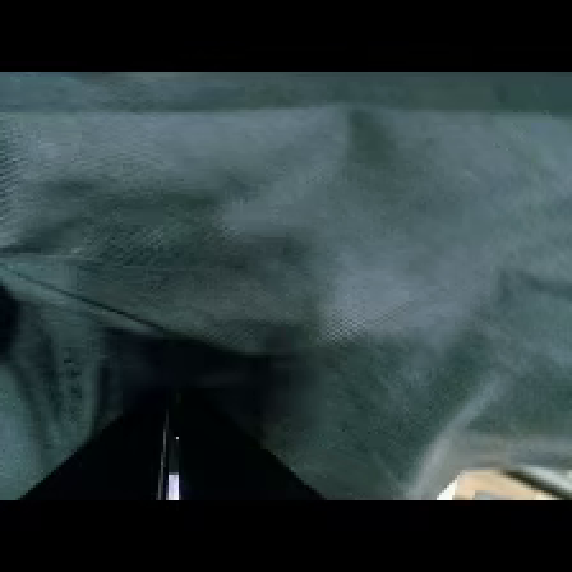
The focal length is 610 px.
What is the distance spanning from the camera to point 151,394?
0.146 m

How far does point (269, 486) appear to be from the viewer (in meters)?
0.104

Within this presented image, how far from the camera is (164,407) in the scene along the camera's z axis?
0.141 m

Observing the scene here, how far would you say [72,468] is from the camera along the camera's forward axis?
10.7 centimetres

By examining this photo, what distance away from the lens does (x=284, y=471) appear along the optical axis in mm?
110

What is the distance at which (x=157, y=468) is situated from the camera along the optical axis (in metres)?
0.124

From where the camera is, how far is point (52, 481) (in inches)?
4.03

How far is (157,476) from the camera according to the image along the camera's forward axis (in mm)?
125
